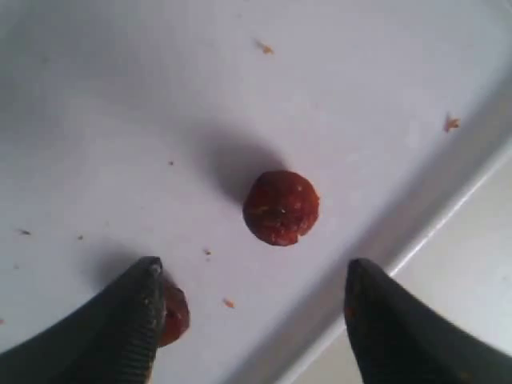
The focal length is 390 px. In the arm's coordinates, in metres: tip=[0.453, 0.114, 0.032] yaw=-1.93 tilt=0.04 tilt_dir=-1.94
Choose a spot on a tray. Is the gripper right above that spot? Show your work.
Tray: at (145, 111)
Going straight down, the gripper lands at: (249, 238)
Error right in the image: about -0.039 m
Error up in the image: about 0.042 m
Image right, in the arm's axes = (cos(yaw), sin(yaw)) = (cos(-1.93), sin(-1.93)) = (-0.352, -0.936)
Image up, in the arm's axes = (-sin(yaw), cos(yaw)) = (0.936, -0.352)
Move = error right * image right + error up * image up = -0.039 * (-0.352, -0.936) + 0.042 * (0.936, -0.352) = (0.053, 0.022) m
Goal = tip + move = (0.453, 0.114) + (0.053, 0.022) = (0.506, 0.136) m
Distance to move = sqrt(0.053^2 + 0.022^2) = 0.057 m
Lined up (within 0.02 m)? 0.057 >= 0.02, so no
